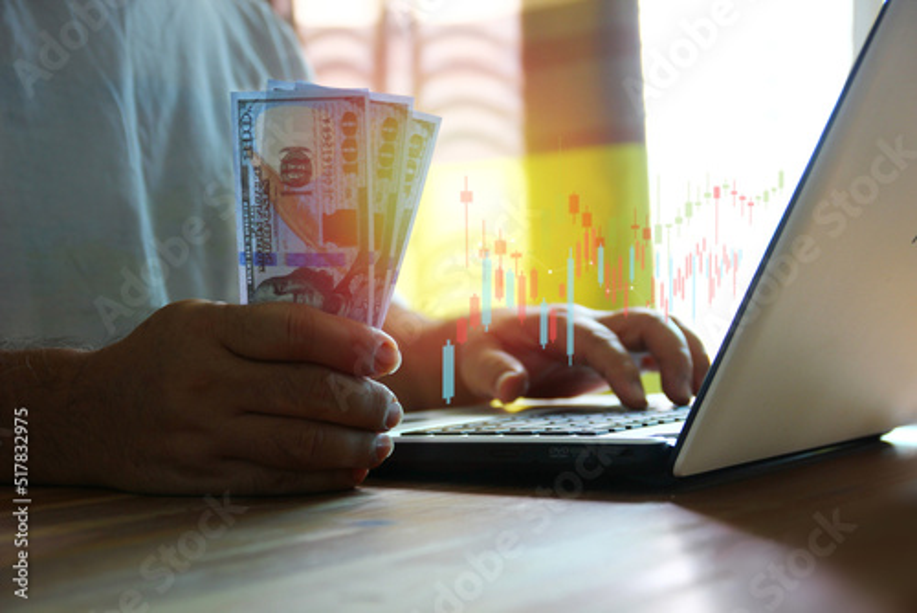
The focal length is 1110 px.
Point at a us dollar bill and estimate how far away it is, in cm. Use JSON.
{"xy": [305, 200], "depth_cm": 53.2}
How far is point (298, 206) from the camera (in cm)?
53.2
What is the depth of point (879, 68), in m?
0.408
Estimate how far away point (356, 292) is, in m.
0.537
